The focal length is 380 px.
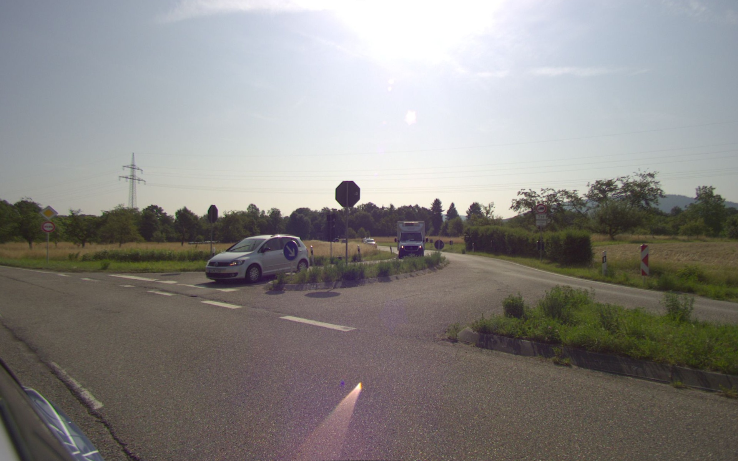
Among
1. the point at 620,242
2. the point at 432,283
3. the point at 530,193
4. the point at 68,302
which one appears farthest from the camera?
the point at 530,193

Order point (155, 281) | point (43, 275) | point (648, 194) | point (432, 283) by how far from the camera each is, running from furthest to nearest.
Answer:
1. point (648, 194)
2. point (43, 275)
3. point (155, 281)
4. point (432, 283)

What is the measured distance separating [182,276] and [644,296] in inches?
624

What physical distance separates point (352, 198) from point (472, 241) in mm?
29033

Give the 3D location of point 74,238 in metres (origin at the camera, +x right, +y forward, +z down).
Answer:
(-50.16, 66.71, 1.54)

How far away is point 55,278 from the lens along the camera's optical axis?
50.5 ft

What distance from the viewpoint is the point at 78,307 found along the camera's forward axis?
8.27m

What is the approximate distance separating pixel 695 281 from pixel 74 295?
1764 cm

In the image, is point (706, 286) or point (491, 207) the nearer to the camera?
point (706, 286)

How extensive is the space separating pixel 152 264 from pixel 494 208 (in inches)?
2144

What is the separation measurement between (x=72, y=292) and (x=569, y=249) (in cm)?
2079

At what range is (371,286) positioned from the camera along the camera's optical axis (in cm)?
1184

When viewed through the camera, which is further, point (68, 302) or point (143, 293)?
point (143, 293)

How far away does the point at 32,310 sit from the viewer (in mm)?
8189

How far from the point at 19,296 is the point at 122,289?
237 centimetres

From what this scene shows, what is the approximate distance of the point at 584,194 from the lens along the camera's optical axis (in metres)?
64.1

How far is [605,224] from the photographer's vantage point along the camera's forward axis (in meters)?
47.9

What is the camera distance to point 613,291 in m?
11.2

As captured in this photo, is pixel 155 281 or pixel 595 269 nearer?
pixel 155 281

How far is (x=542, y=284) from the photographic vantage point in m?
12.4

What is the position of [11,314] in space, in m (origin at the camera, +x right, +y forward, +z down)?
(-7.04, 7.66, 1.66)

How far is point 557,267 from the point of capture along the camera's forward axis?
1989 cm

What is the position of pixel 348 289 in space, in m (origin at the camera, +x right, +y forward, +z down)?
(-0.44, 11.21, 1.71)
